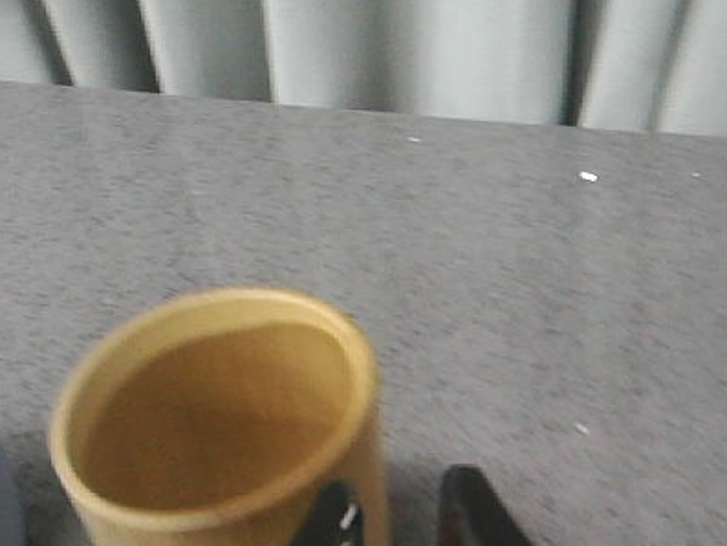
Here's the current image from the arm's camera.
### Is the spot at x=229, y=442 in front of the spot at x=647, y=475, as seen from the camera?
yes

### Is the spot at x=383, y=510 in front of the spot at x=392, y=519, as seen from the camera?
yes

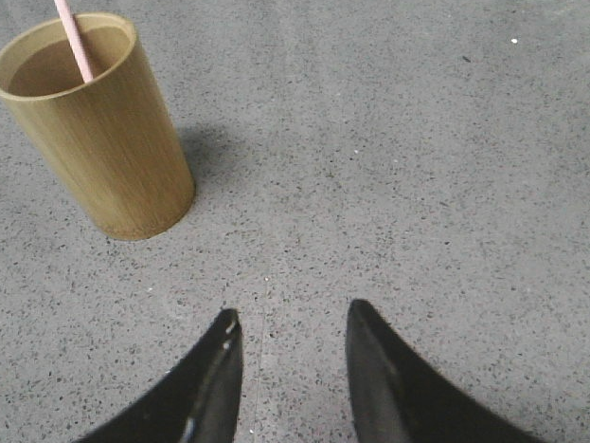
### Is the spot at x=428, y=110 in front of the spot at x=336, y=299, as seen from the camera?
no

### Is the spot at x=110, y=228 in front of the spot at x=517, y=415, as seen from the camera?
no

